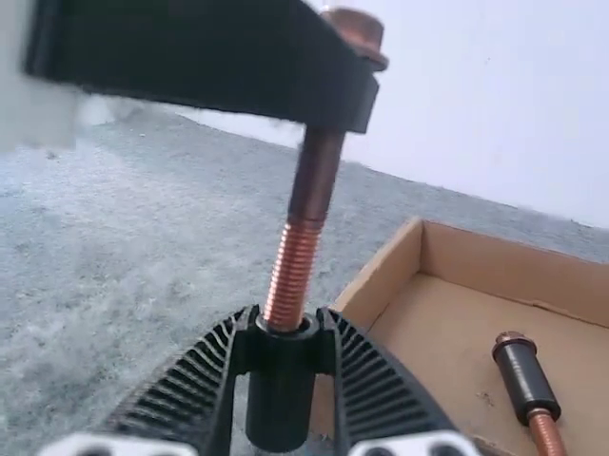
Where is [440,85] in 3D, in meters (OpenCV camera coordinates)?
(0.120, -0.136, 0.410)

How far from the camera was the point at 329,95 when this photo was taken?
0.233ft

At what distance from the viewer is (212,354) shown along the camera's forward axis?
0.315 feet

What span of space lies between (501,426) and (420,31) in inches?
13.85

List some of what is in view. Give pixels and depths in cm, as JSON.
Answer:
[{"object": "sleeve", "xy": [278, 381], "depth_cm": 11.0}]

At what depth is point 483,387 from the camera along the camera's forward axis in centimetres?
19.9

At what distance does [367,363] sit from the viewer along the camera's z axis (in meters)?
0.095

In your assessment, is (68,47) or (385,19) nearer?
(68,47)

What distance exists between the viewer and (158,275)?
0.876 feet

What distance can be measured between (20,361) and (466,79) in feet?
1.286

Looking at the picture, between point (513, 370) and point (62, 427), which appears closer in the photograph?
point (62, 427)

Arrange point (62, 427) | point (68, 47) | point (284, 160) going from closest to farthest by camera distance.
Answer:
point (68, 47) → point (62, 427) → point (284, 160)

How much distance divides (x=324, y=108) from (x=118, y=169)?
421 millimetres

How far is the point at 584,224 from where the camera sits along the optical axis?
1.224 ft

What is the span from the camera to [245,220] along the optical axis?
346mm

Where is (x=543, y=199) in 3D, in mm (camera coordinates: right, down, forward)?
(206, -26, 387)

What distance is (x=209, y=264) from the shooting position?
282 mm

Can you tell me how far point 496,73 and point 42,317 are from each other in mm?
385
